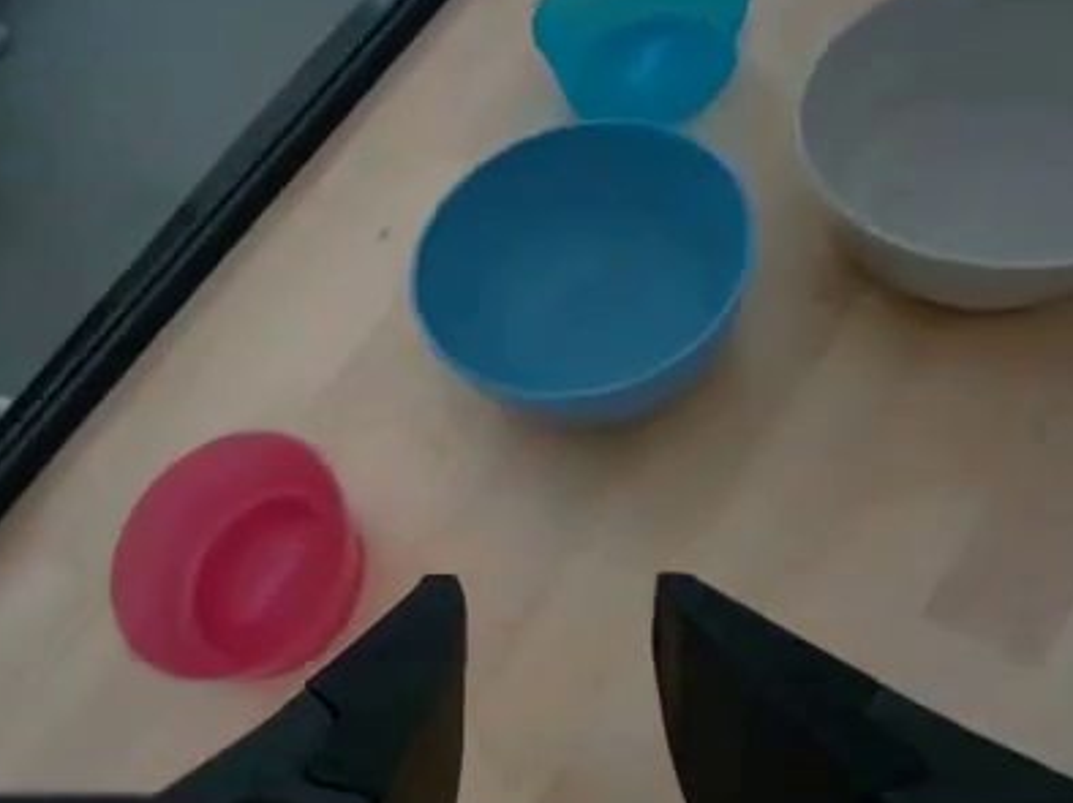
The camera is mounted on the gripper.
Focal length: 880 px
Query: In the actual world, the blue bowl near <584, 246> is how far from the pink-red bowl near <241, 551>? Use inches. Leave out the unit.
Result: 8.8
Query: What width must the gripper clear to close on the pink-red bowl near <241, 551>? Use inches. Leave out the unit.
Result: 4.4
